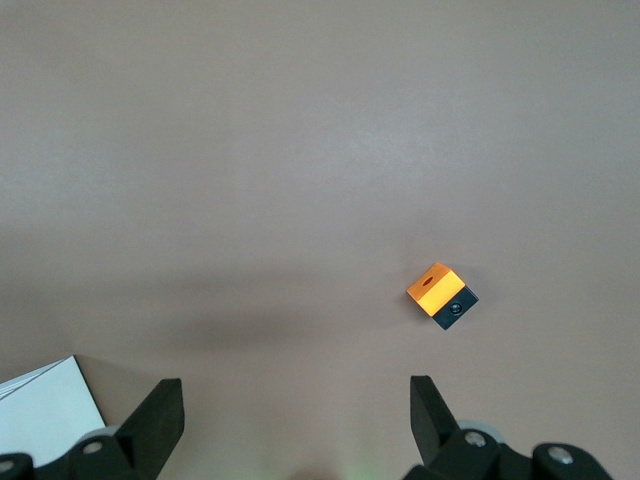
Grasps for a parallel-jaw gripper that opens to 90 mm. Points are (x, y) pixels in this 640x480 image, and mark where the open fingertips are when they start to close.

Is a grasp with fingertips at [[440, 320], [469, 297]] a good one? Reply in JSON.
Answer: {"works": false, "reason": "too_narrow"}

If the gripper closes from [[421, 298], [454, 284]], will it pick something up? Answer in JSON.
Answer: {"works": false, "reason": "too_narrow"}

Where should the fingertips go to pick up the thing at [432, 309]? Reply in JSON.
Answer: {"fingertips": [[421, 315], [463, 276]]}

